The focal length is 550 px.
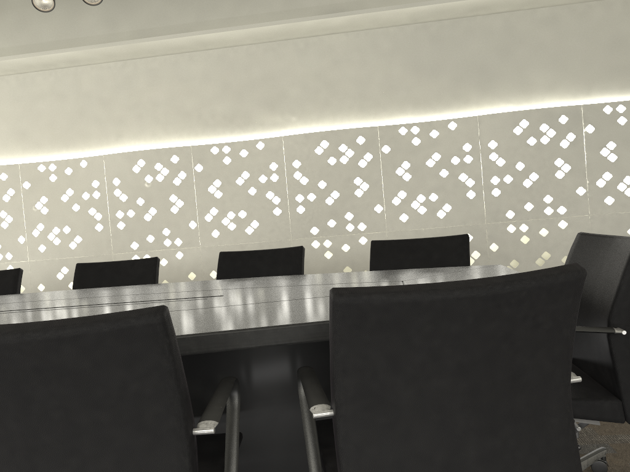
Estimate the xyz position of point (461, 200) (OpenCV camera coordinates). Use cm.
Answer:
(88, -22, 329)

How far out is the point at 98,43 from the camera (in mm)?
3609

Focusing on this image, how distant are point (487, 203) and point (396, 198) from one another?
1.79 ft

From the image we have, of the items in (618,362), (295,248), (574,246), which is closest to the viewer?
(618,362)

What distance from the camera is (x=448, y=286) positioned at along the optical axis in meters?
0.82

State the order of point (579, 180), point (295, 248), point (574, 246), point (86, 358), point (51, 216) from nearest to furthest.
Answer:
point (86, 358), point (574, 246), point (295, 248), point (579, 180), point (51, 216)

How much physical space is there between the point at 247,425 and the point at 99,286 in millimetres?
1476

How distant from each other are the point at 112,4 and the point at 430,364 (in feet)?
11.7

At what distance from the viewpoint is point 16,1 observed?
12.0 ft

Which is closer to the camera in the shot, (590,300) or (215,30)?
(590,300)

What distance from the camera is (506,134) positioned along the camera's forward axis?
325cm

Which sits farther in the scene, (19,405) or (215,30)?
(215,30)

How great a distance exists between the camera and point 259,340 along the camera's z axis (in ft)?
3.58

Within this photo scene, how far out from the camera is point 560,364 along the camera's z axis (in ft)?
3.00

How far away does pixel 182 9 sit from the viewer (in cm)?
353

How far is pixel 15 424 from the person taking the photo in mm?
807

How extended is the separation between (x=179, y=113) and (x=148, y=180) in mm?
490

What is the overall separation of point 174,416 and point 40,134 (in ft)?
11.2

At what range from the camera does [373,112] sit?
134 inches

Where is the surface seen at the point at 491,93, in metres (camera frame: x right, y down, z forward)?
(1.08, -0.87, 3.33)

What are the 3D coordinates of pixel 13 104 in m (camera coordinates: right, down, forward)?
(-2.04, -0.89, 3.69)

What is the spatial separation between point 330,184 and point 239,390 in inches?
93.8

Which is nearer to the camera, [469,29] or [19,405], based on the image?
[19,405]
